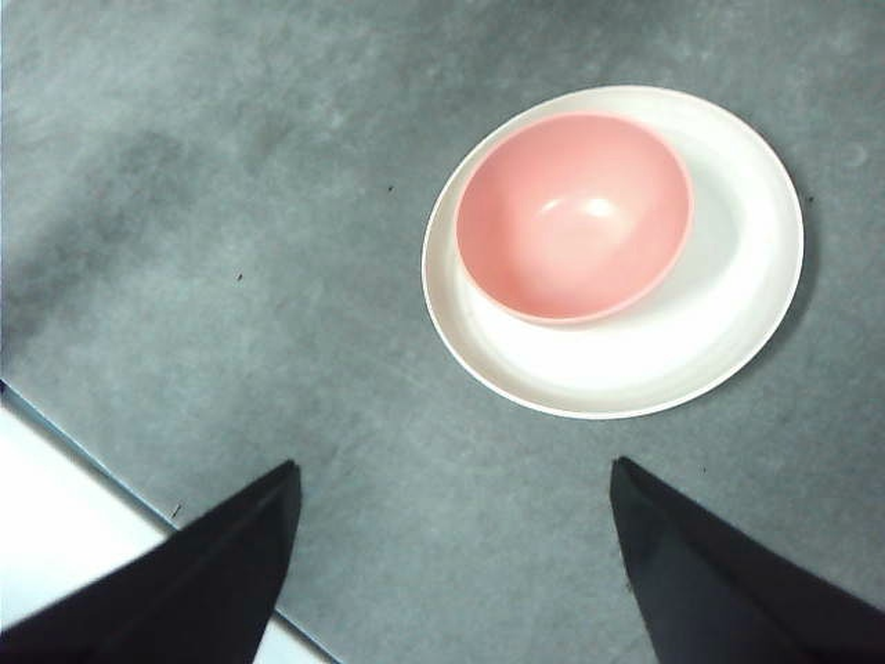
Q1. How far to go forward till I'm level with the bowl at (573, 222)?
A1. 27.4 centimetres.

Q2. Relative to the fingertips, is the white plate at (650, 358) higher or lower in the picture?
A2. Higher.

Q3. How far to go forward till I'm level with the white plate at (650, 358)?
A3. 20.0 centimetres.

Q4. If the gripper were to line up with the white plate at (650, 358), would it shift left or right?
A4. Right.

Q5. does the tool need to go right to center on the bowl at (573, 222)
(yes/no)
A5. Yes.

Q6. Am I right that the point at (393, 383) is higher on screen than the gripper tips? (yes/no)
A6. Yes.

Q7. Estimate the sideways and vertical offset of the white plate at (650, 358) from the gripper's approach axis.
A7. Right: 10.4 centimetres; down: 6.2 centimetres.

